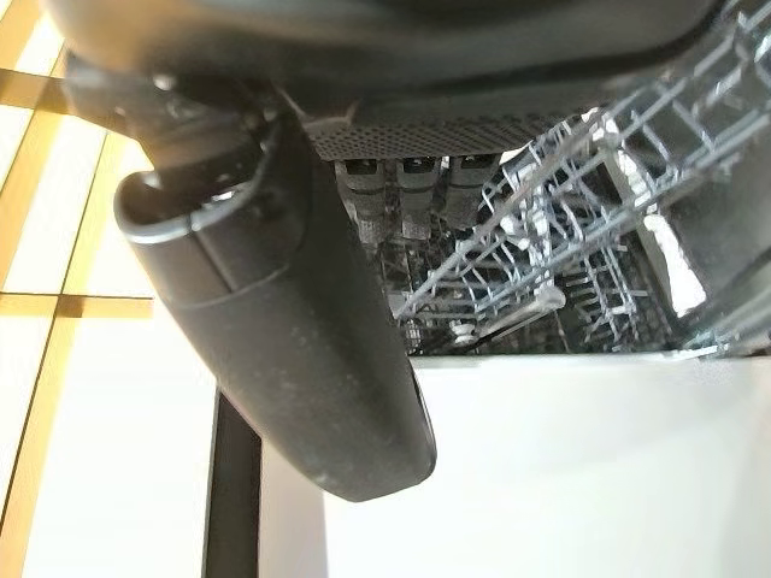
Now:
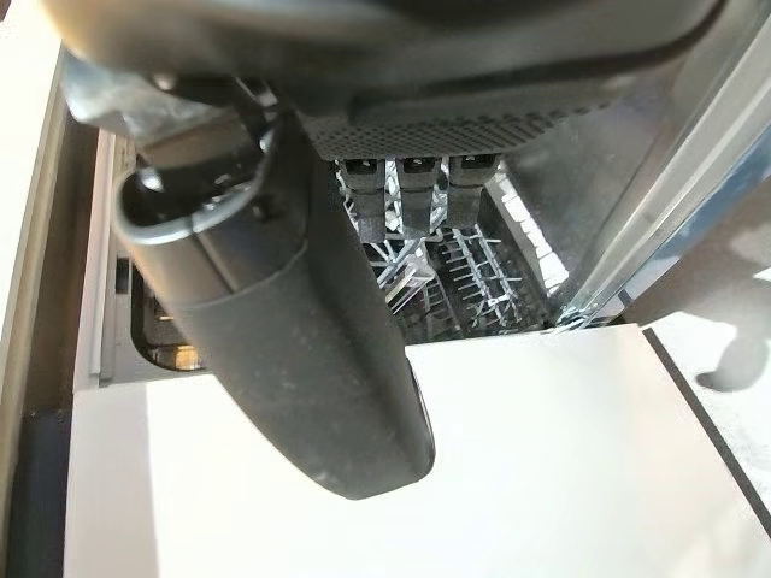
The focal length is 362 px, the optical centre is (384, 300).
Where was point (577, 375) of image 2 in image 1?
[698, 405]
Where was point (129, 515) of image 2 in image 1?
[300, 495]
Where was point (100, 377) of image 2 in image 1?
hidden
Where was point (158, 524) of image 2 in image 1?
[320, 505]
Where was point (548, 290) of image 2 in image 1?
[679, 311]
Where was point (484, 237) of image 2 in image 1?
[609, 243]
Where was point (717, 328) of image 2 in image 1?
out of view
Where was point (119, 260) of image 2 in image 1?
hidden
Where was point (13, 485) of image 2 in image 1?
[220, 460]
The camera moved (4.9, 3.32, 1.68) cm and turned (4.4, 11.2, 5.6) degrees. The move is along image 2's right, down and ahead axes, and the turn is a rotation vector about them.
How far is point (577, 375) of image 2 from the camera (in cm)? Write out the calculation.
In image 1: (698, 405)
Lens distortion: small
With the camera's turn undone = (698, 405) rotated by (-4.4, -11.2, -5.6) degrees = (604, 395)
Parallax in x = 604 - 577 = 27 px
Pixels from centre = 604 - 384 = 220 px
Depth = (focal length × move right - pixels from centre × move ahead) / parallax = (362 × 4.9 - 220 × 1.68) / 27 = (1773.8 - 369.6) / 27 = 1404.2 / 27 = 52.0 cm
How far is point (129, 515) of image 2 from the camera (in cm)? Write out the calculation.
In image 1: (300, 495)
Lens distortion: small
With the camera's turn undone = (300, 495) rotated by (-4.4, -11.2, -5.6) degrees = (238, 559)
Parallax in x = 238 - 129 = 109 px
Pixels from centre = 238 - 384 = -146 px
Depth = (focal length × move right - pixels from centre × move ahead) / parallax = (362 × 4.9 - (-146) × 1.68) / 109 = (1773.8 - (-245.28)) / 109 = 2019.08 / 109 = 18.5 cm
